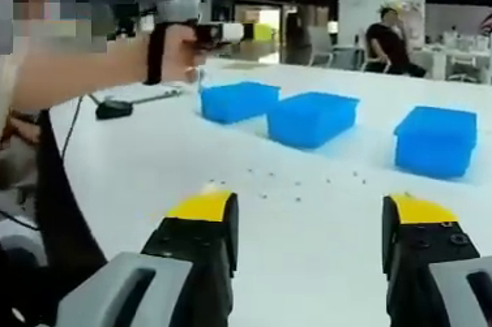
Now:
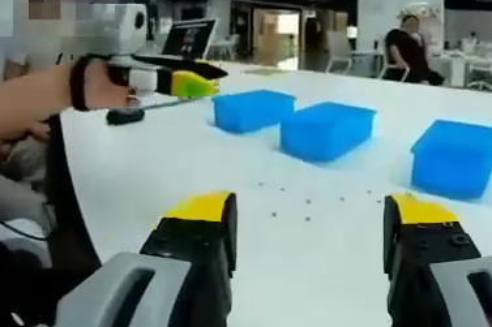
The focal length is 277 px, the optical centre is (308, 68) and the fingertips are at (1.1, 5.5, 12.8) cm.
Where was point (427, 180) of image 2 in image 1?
[410, 161]
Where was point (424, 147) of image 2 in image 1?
[406, 132]
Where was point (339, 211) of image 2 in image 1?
[327, 194]
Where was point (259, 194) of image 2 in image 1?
[249, 180]
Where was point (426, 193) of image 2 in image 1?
[410, 175]
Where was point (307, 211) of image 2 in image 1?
[297, 193]
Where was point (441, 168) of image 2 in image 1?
[423, 151]
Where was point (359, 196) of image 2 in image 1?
[346, 178]
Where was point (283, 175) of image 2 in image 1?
[272, 161]
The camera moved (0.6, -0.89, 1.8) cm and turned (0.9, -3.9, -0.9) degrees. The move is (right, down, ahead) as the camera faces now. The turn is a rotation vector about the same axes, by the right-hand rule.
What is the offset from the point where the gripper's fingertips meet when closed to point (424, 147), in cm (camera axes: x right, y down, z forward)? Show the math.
Match in image 1: (406, 132)
Lens distortion: too large to triangulate
Depth ≈ 33.5 cm
Right of the camera ≈ 15.5 cm
Down from the camera ≈ 10.6 cm
Offset = (right, down, depth) - fingertips = (15.5, 10.6, 33.5) - (1.1, 5.5, 12.8) = (14.4, 5.1, 20.7) cm
Between the fingers? no
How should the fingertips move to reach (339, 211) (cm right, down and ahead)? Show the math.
Match in image 1: (327, 194)
Lens distortion: too large to triangulate
Depth ≈ 28.8 cm
Right of the camera ≈ 3.7 cm
Down from the camera ≈ 16.6 cm
Offset = (right, down, depth) - fingertips = (3.7, 16.6, 28.8) - (1.1, 5.5, 12.8) = (2.6, 11.1, 16.0) cm
Between the fingers? no
